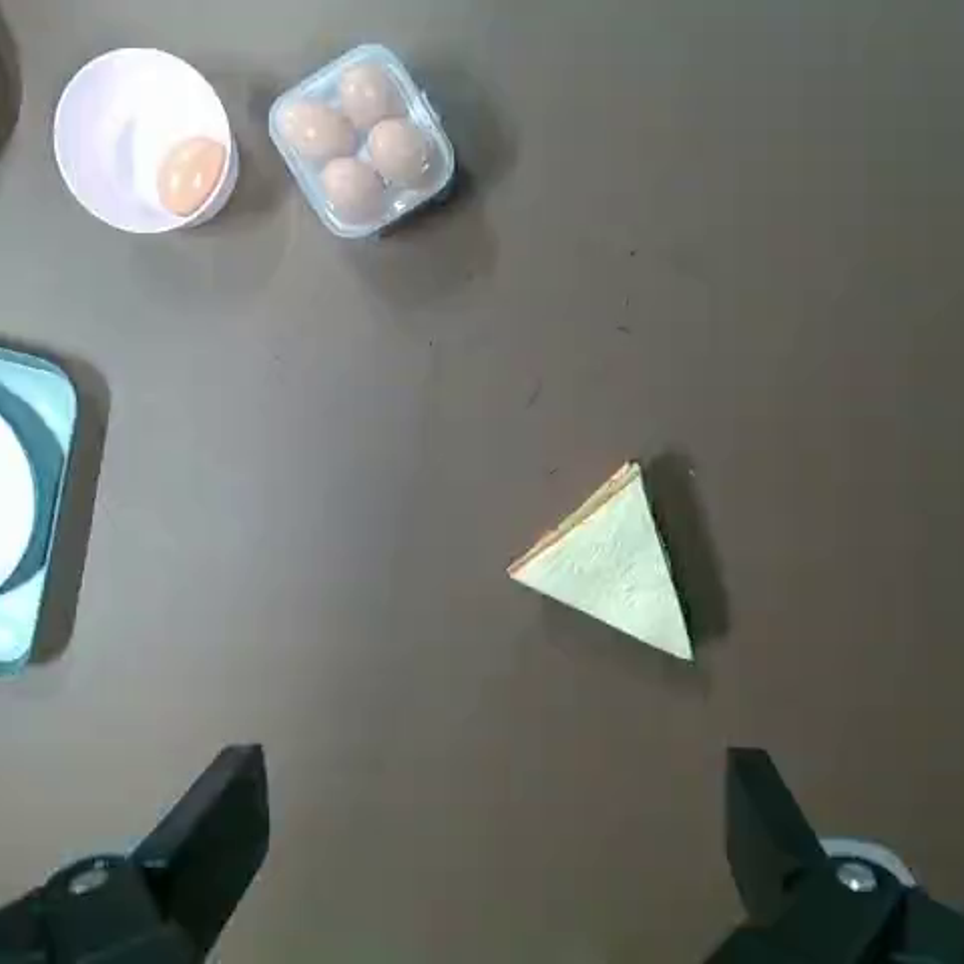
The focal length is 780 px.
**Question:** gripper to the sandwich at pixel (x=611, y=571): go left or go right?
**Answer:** In this image, the sandwich at pixel (x=611, y=571) sits on the gripper's right.

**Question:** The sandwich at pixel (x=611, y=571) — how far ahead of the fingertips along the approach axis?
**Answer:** Along where the gripper points, the separation between its tips and the sandwich at pixel (x=611, y=571) is 38.9cm.

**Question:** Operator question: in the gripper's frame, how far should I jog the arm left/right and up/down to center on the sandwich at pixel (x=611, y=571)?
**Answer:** The sideways and vertical offset from the gripper's axis to the sandwich at pixel (x=611, y=571) is 5.4cm to the right and 5.1cm down.

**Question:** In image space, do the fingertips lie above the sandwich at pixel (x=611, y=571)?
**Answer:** No.

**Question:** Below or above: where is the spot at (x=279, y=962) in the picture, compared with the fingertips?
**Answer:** The spot at (x=279, y=962) appears below the fingertips in the picture.

